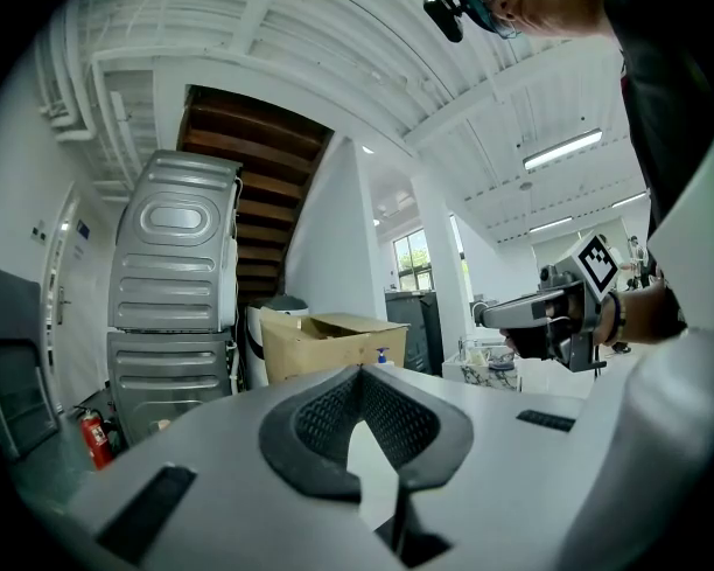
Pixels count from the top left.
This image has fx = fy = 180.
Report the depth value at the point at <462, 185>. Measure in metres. 2.201 m
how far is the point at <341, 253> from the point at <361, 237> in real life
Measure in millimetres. 243 mm
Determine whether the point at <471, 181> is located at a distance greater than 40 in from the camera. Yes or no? Yes
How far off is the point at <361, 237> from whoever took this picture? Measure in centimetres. 117.8 cm
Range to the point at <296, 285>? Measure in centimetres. 208.0 cm
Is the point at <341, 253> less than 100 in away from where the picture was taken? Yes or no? Yes
